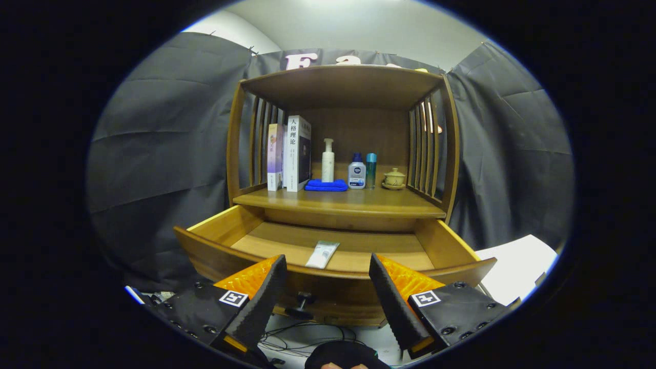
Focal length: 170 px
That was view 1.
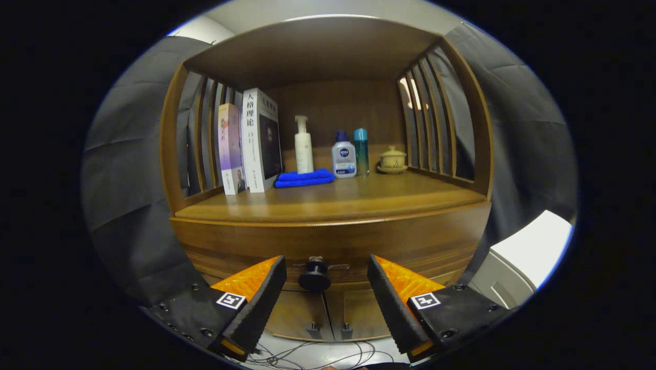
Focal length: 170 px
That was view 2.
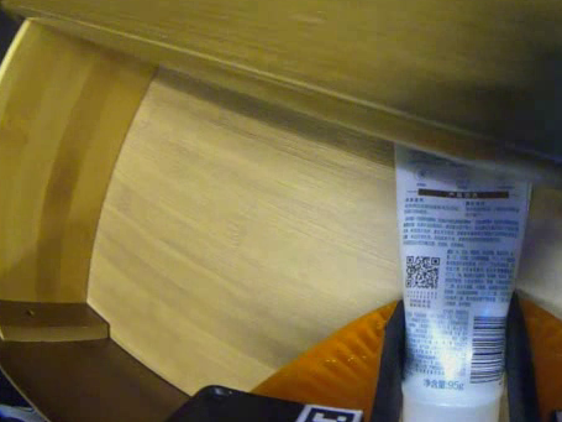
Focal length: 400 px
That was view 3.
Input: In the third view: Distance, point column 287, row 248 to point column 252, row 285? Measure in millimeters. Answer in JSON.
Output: {"value_mm": 30}
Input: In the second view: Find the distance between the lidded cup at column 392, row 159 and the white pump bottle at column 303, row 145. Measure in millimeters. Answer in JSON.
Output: {"value_mm": 232}
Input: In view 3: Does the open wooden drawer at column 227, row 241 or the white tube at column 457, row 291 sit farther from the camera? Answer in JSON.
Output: {"value": "open wooden drawer"}
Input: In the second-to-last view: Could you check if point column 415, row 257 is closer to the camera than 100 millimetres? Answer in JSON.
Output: {"value": false}
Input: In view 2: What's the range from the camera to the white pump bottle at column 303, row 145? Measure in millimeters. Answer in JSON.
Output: {"value_mm": 412}
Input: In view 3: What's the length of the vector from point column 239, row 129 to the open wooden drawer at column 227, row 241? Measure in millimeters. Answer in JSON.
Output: {"value_mm": 65}
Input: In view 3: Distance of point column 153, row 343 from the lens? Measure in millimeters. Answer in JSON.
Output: {"value_mm": 236}
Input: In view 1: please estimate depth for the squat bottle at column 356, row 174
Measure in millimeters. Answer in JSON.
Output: {"value_mm": 556}
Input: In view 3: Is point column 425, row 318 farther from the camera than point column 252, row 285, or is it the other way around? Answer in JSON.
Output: {"value": "point column 252, row 285"}
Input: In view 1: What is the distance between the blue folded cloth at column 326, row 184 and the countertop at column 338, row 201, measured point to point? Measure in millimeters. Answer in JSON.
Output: {"value_mm": 124}
